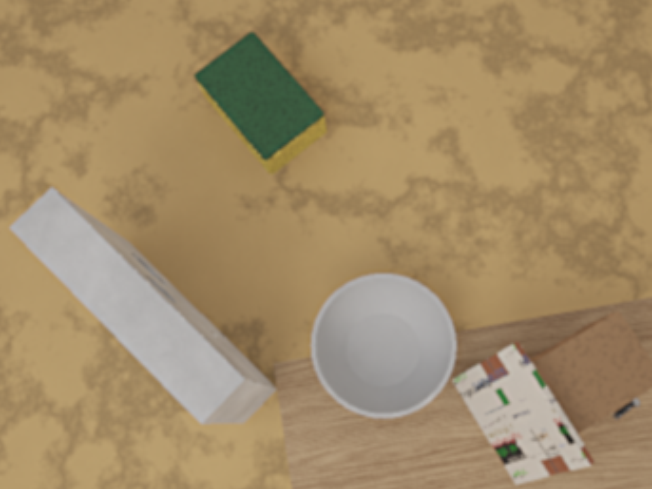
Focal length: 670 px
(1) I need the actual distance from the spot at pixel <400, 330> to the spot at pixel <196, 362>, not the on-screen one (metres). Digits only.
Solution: 0.20
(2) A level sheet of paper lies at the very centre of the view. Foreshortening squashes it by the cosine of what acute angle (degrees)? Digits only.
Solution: 16
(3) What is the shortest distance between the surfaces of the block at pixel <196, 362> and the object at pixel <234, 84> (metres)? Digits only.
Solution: 0.13
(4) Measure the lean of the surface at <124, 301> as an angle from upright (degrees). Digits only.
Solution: 90
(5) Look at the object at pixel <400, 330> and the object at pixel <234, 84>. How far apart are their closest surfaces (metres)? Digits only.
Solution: 0.13
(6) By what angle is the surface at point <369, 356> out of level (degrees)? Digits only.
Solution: 0
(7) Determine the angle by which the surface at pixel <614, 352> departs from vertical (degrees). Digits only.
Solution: 90
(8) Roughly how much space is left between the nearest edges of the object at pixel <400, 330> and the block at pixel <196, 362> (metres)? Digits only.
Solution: 0.04
